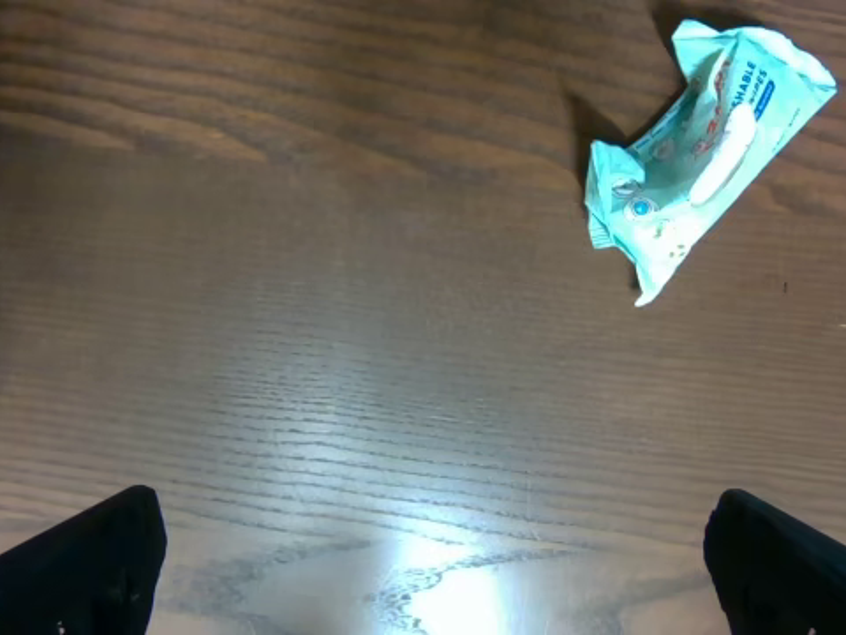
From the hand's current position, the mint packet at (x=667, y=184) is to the right.
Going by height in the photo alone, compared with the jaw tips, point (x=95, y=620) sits lower.
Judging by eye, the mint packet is 23.7 centimetres from the camera.
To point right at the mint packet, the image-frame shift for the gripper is up.
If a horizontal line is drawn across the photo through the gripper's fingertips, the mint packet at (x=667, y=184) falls above it.
